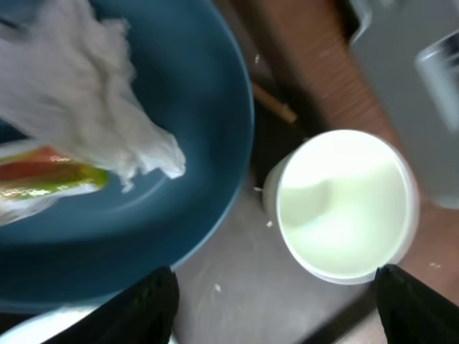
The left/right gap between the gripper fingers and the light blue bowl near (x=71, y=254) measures 120 mm to the left.
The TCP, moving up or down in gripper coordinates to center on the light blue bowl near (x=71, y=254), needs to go 52 mm down.
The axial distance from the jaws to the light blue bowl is 71 mm.
